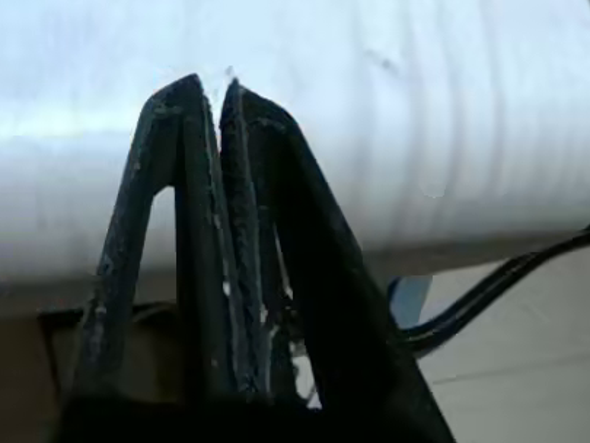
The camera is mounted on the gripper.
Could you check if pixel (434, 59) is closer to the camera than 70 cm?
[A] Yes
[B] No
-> [A]
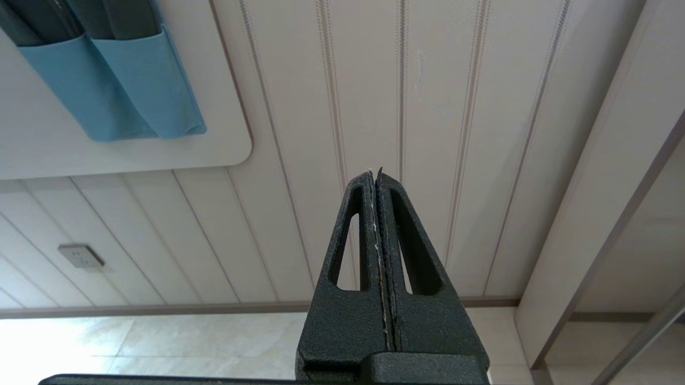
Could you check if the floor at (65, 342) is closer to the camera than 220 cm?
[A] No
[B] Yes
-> [B]
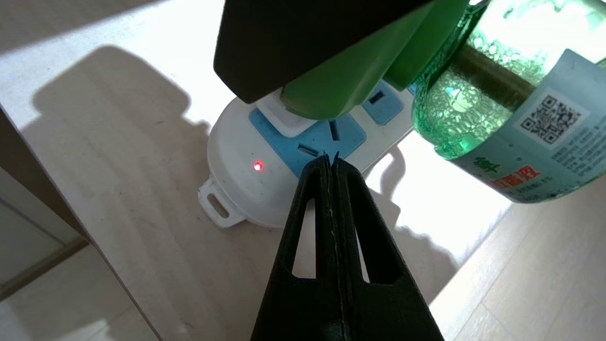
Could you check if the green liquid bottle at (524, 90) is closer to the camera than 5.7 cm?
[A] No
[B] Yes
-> [A]
